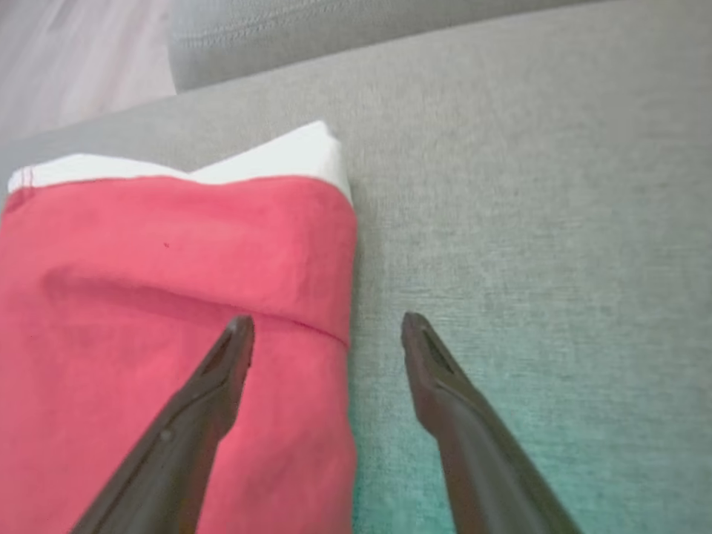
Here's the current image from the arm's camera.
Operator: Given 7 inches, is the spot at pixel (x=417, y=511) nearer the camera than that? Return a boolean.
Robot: True
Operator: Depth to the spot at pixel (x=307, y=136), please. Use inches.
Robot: 5.8
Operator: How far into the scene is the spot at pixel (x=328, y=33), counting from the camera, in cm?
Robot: 33.5
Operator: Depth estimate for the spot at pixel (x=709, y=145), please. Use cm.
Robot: 14.7
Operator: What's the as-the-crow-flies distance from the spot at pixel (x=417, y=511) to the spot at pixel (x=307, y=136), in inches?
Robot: 5.4
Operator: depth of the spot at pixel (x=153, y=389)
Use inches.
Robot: 4.3
